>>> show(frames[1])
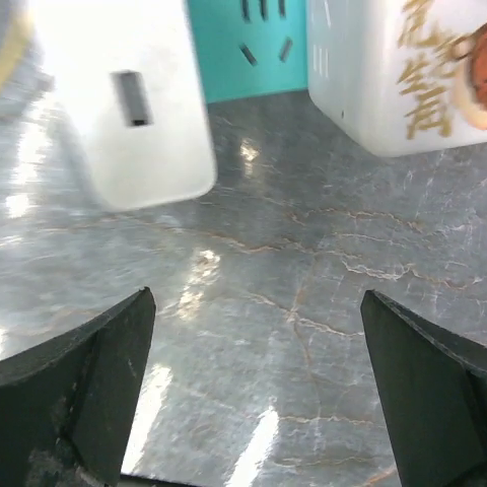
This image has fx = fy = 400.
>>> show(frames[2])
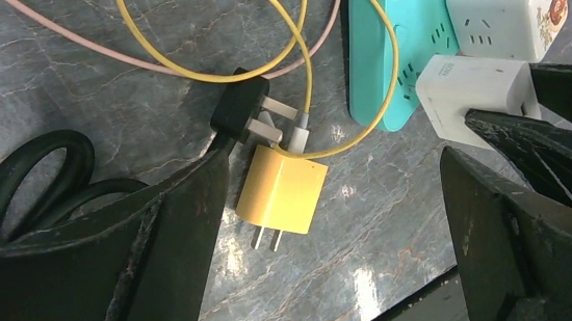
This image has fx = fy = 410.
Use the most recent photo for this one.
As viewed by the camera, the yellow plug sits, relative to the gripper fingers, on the left.
